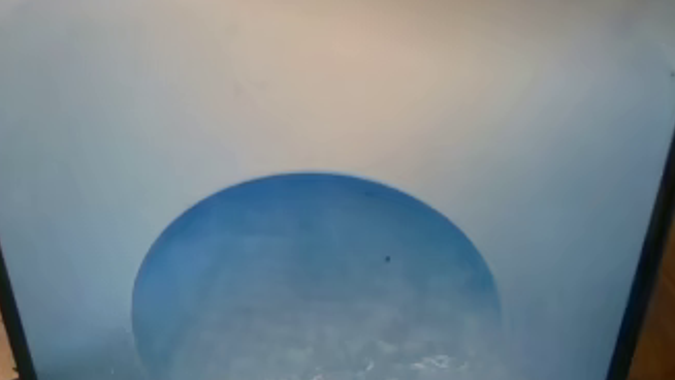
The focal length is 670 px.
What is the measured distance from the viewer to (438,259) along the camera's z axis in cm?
7.4

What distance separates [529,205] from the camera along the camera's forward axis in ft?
0.233

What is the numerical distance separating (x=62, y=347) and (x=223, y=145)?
3.6cm

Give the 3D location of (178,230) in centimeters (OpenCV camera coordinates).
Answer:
(-1.7, 0.4, 7.3)

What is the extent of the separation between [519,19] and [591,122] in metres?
0.013

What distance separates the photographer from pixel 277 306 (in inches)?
3.08

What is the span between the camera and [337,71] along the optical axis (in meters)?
0.064

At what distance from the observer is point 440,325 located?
0.079m

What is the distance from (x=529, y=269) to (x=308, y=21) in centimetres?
3.7

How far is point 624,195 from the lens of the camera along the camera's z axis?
7.0 centimetres

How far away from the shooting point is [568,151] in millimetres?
68

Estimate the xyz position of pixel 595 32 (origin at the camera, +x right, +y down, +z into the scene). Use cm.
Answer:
(2.4, -1.5, 6.2)

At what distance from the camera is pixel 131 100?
0.218ft

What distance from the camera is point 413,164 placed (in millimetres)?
69

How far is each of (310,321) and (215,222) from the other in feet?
0.055

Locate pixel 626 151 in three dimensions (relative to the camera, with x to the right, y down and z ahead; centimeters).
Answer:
(2.9, -0.4, 6.7)
